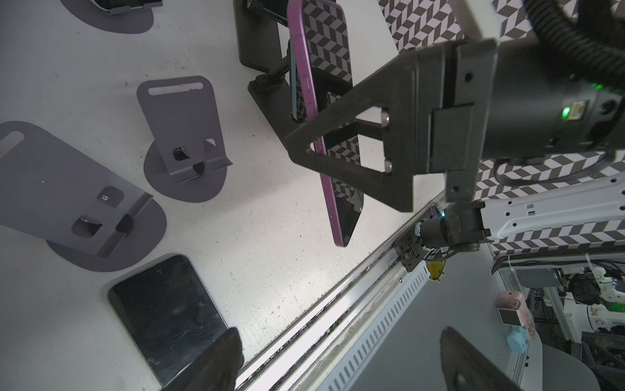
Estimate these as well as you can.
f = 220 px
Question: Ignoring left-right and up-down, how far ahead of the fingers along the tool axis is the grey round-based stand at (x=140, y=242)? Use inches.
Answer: approx. 5.4 inches

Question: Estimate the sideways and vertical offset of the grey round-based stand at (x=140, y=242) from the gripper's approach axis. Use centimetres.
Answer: left 21.0 centimetres, down 5.0 centimetres

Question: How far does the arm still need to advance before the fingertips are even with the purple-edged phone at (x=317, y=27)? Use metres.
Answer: approx. 0.092 metres

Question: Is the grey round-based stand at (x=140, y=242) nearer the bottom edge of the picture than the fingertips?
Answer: no

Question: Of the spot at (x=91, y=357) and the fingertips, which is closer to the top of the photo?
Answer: the fingertips

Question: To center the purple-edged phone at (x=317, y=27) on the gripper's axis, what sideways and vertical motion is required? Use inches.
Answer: left 0.3 inches, up 4.7 inches

